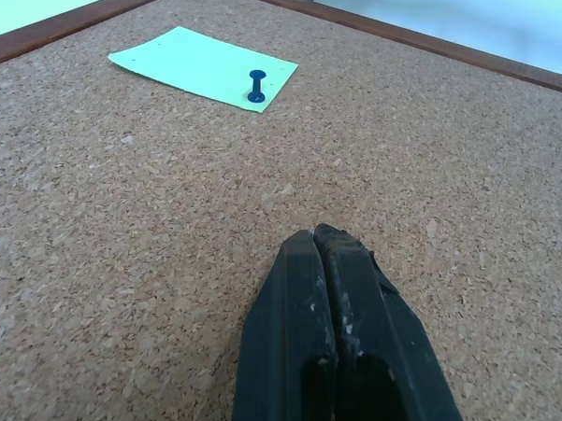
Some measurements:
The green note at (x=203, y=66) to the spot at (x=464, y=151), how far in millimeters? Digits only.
122
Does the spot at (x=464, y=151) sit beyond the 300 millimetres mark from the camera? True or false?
false
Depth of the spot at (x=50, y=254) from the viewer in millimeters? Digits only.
99
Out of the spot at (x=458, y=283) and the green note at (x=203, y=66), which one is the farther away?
green note at (x=203, y=66)
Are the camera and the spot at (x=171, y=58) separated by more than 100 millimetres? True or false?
true
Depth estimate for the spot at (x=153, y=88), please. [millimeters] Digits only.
157
